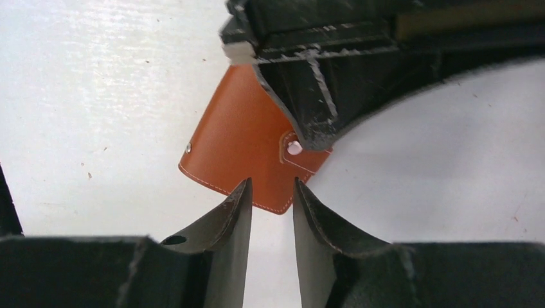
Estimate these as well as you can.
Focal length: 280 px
the reddish-brown stitched leather card holder at (x=243, y=137) from gripper fingertips: 0.04 m.
